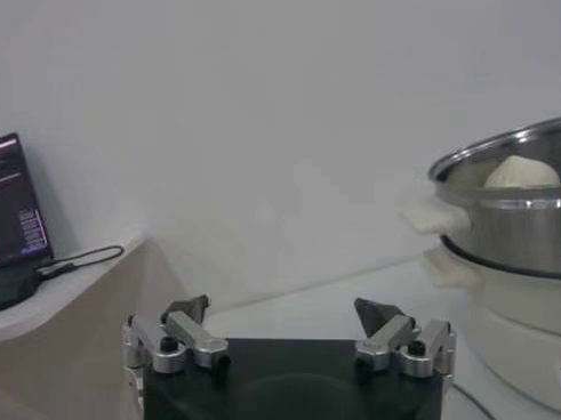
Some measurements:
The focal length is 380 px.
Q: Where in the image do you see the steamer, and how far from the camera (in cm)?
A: (551,224), 28.5 centimeters
